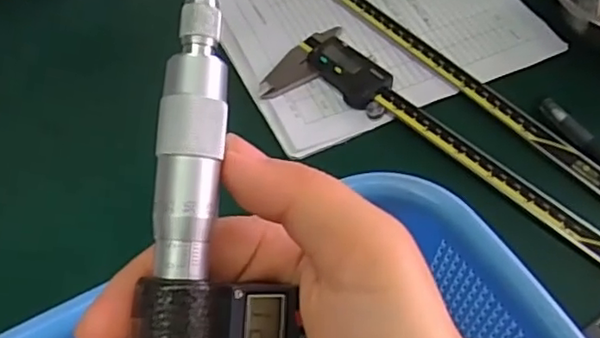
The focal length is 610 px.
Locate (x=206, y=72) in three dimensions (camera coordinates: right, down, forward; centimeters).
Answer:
(-2.5, -2.7, 16.7)

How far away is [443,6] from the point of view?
1.504ft

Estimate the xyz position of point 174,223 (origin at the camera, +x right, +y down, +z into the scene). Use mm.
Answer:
(-33, 14, 160)

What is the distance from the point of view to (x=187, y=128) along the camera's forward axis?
164 millimetres

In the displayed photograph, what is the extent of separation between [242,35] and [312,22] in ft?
0.18

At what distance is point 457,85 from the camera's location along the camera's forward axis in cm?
41.2

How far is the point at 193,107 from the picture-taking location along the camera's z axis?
0.541 ft

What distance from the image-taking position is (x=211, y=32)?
17.0 centimetres

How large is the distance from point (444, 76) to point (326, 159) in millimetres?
100

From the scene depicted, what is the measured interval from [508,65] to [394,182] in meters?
0.18

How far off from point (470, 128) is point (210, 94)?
10.87 inches

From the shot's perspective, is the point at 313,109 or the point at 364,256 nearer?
the point at 364,256

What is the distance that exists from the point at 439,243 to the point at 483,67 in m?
0.18

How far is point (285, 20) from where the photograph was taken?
46.0 cm

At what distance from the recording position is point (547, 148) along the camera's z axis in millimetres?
378

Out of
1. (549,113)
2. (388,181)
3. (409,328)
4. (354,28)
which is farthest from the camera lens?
(354,28)

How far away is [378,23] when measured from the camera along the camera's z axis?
447 millimetres

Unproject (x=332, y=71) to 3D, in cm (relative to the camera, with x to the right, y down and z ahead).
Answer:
(2.2, -6.6, 41.3)

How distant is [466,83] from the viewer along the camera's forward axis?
1.346ft

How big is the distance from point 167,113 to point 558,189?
291 mm

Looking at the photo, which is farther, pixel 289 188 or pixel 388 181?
pixel 388 181

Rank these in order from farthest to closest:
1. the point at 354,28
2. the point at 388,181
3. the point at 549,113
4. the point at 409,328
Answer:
the point at 354,28 > the point at 549,113 > the point at 388,181 > the point at 409,328

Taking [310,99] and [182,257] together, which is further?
[310,99]
